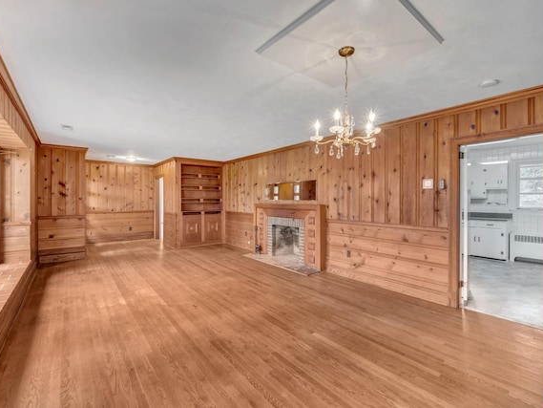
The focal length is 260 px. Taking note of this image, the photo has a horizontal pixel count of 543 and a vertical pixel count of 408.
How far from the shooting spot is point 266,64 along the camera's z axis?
2.20 m

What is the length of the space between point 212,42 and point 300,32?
0.64 meters

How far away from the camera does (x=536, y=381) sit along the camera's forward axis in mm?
1855

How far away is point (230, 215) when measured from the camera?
7.71 meters

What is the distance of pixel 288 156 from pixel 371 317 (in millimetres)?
3663

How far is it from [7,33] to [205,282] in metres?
3.45

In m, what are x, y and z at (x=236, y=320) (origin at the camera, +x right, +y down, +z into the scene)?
(-0.38, 1.27, 2.86)

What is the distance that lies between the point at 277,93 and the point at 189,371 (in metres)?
2.68

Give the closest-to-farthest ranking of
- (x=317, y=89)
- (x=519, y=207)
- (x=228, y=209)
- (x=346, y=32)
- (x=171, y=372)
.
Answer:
(x=346, y=32) < (x=171, y=372) < (x=317, y=89) < (x=519, y=207) < (x=228, y=209)

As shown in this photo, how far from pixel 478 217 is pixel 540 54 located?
15.9 feet

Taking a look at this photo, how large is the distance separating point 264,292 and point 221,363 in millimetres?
1608

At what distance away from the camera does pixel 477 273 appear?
4.49m

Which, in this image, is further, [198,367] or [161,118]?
[161,118]

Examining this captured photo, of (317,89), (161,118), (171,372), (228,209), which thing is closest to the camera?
(171,372)

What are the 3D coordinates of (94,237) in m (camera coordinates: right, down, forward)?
(-5.30, 1.00, 8.01)

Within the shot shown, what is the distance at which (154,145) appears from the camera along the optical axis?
220 inches

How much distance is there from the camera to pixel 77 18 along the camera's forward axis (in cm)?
166

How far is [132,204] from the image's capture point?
28.4 ft

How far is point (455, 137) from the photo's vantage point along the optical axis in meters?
3.17

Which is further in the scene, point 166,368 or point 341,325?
point 341,325

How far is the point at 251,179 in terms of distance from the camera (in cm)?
682

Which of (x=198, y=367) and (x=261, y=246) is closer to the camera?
(x=198, y=367)

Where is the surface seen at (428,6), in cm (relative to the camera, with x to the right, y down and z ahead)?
(91, -115, 149)
